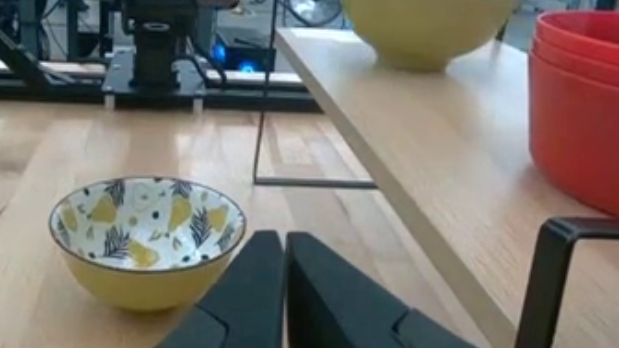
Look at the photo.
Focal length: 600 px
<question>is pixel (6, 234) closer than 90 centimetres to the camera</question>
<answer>yes</answer>
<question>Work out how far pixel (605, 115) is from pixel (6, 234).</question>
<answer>about 38.9 centimetres</answer>
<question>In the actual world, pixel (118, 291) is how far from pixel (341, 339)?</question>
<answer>about 28.6 centimetres</answer>
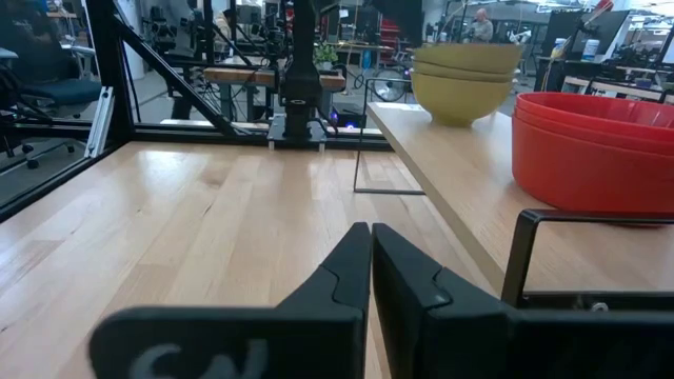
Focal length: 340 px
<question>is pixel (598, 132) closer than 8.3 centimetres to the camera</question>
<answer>no</answer>
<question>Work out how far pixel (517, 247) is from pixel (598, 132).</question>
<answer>about 10.2 centimetres</answer>
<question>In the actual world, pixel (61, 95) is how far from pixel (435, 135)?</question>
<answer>about 203.7 centimetres</answer>
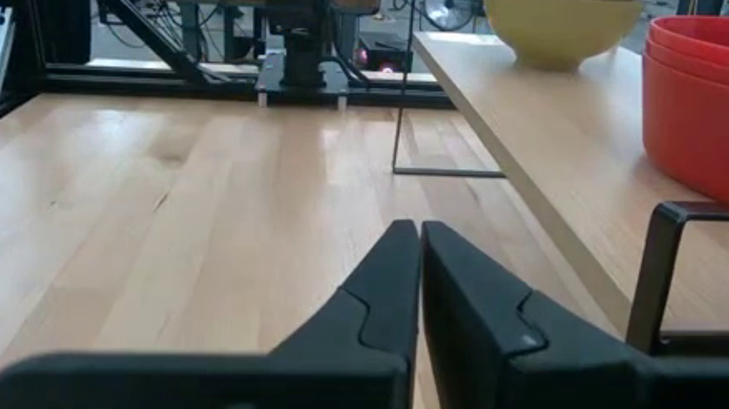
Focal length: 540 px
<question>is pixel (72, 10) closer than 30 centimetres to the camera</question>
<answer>no</answer>
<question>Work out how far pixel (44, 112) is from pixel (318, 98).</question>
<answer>about 33.8 centimetres</answer>
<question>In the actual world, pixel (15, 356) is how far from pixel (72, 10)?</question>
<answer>about 57.0 centimetres</answer>
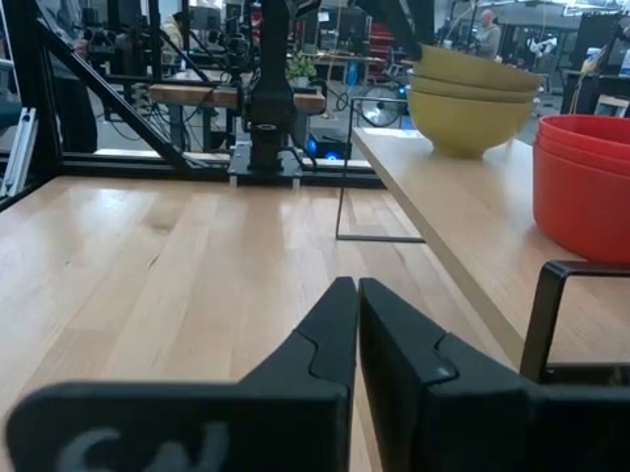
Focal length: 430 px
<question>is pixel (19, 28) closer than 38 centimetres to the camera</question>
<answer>no</answer>
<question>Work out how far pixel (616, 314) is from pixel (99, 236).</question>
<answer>about 52.2 centimetres</answer>
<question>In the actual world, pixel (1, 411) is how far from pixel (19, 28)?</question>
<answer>about 57.0 centimetres</answer>
